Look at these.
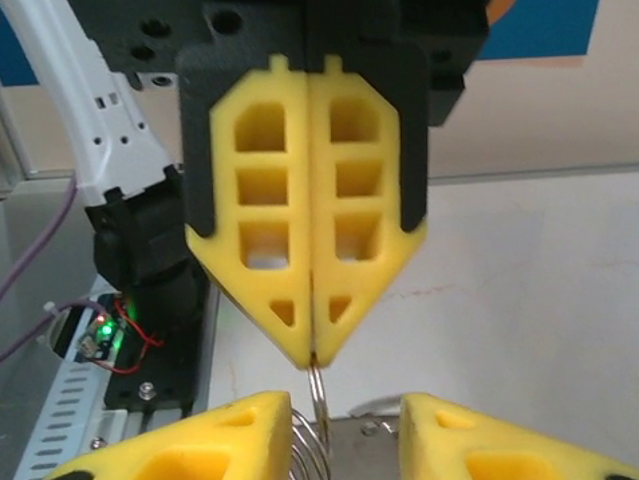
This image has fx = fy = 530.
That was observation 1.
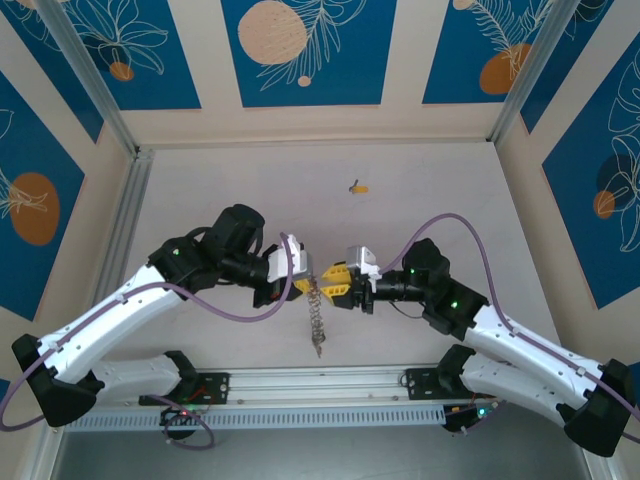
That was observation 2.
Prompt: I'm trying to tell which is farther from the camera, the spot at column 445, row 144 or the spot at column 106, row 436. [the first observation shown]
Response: I think the spot at column 445, row 144.

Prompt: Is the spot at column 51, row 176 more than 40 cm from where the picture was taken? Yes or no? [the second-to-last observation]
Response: yes

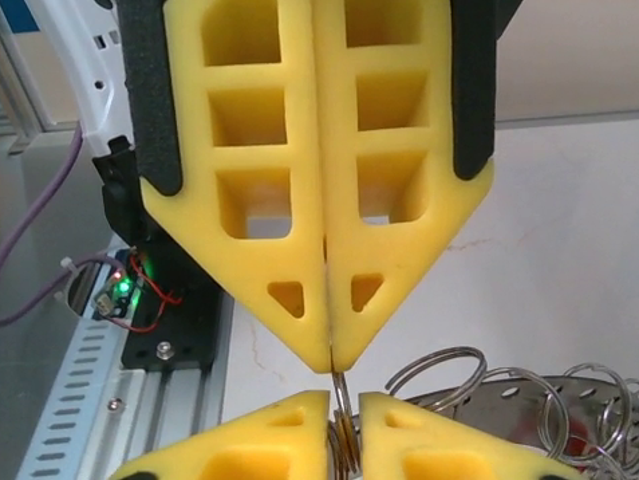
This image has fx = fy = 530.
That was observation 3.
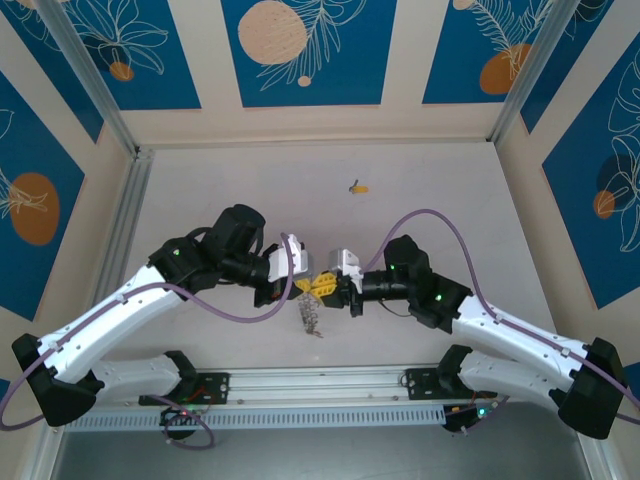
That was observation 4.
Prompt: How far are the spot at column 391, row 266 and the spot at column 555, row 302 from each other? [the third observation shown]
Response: About 39.3 cm.

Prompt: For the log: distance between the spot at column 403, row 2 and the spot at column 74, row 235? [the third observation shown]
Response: The distance is about 53.0 cm.

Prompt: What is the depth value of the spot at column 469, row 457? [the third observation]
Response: I'd estimate 7.0 cm.

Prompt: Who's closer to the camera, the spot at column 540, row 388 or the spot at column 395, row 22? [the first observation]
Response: The spot at column 395, row 22 is the nearer one.

